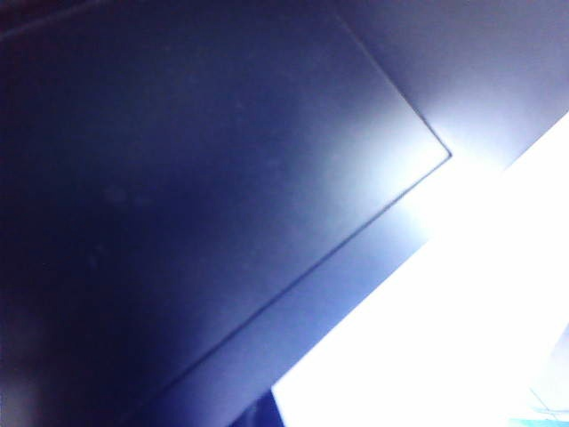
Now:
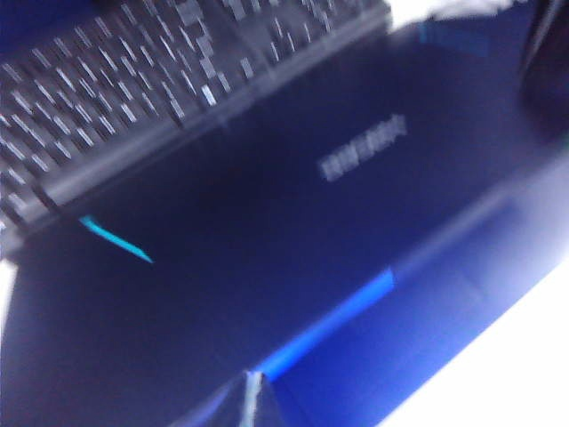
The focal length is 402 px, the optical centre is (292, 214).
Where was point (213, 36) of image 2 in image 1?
out of view
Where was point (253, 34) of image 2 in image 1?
out of view
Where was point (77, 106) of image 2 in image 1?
out of view
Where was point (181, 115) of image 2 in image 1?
out of view
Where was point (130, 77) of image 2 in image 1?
out of view
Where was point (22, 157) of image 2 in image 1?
out of view
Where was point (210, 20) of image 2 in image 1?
out of view
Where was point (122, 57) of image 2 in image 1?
out of view
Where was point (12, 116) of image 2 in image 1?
out of view
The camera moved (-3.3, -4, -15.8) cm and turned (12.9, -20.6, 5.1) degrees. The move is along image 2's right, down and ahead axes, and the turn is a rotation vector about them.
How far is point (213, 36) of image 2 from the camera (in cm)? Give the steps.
Match in image 1: out of view, so can't triangulate
Depth by eye ≈ 35.9 cm
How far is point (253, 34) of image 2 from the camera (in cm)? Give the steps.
Match in image 1: out of view, so can't triangulate
Depth by eye ≈ 36.6 cm
